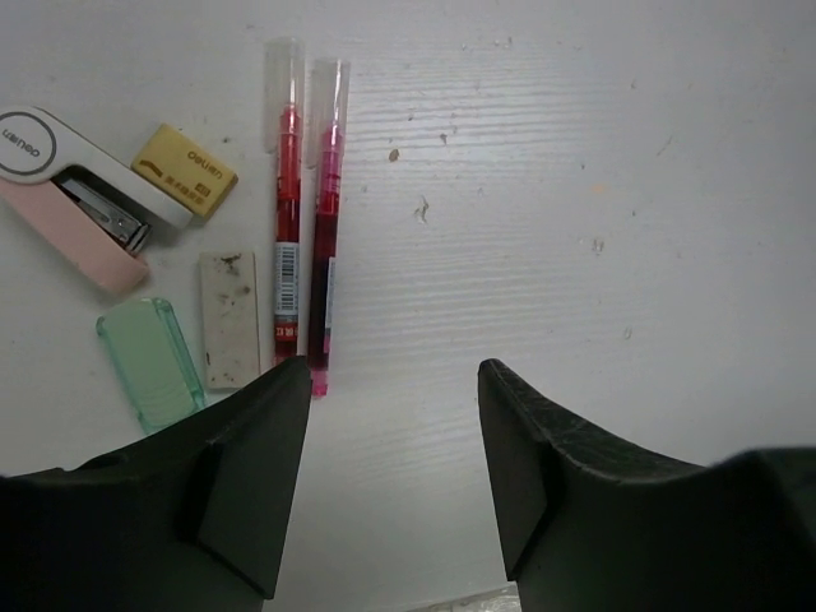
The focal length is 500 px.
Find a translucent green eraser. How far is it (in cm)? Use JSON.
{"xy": [140, 332], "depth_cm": 18.7}
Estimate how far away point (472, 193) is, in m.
0.228
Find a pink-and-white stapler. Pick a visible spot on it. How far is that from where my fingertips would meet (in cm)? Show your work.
Where the fingertips would meet: pixel (391, 367), depth ≈ 14.9 cm
Pink-and-white stapler: pixel (92, 207), depth ≈ 17.6 cm
Ahead = object depth - fingertip depth = 17.6 - 14.9 = 2.7 cm
Right of the fingertips ≈ -10.8 cm
Down from the fingertips ≈ -5.4 cm
Distance = √(ahead² + right² + down²) = √(2.7² + (-10.8)² + (-5.4)²) = 12.4 cm
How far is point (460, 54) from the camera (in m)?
0.225
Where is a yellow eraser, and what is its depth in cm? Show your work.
Position in the image: (171, 160)
Edge pixels: (146, 144), (223, 198)
Apparent size = √((223 - 146)² + (198 - 144)²) = 94 px
Real size ≈ 3.4 cm
Distance from the camera = focal length × real size / apparent size = 500 × 3.4 / 94 = 18.1 cm
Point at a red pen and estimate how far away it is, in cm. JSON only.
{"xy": [329, 86], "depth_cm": 21.2}
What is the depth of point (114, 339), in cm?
18.6
